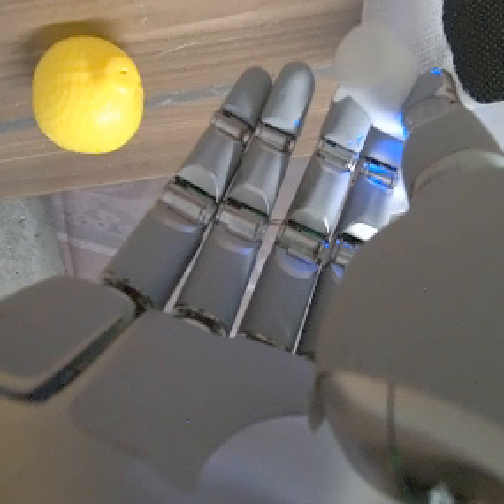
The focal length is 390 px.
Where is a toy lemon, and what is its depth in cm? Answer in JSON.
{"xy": [87, 92], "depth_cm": 20.7}
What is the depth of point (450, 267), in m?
0.06
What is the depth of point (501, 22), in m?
0.17
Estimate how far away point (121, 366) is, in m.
0.06
